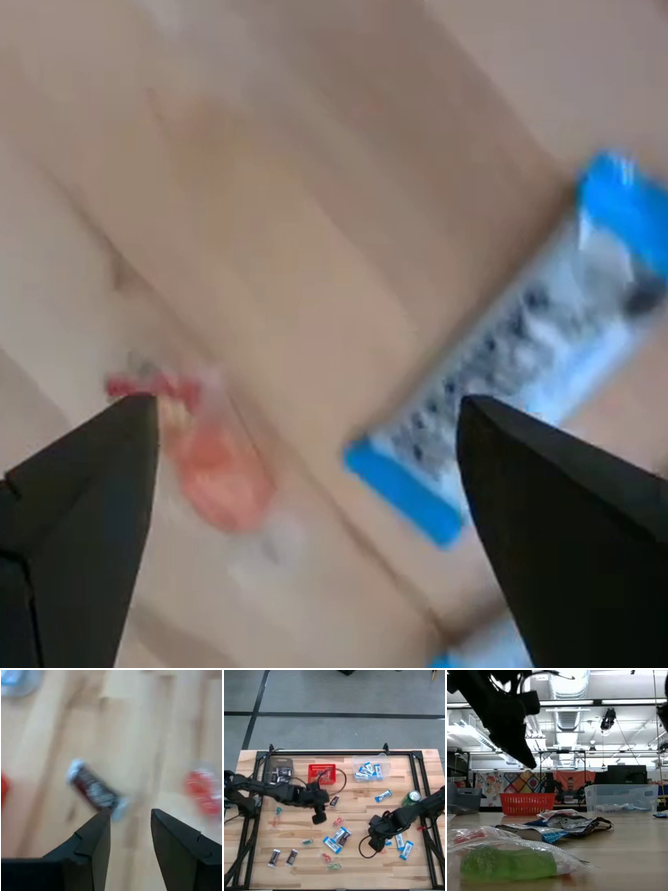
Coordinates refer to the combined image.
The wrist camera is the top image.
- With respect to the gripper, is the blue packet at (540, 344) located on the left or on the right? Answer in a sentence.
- In the photo, the blue packet at (540, 344) is found to the right of the gripper.
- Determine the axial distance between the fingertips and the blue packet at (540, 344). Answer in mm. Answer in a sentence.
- The approach-axis offset between the TCP and the blue packet at (540, 344) is 32 millimeters.
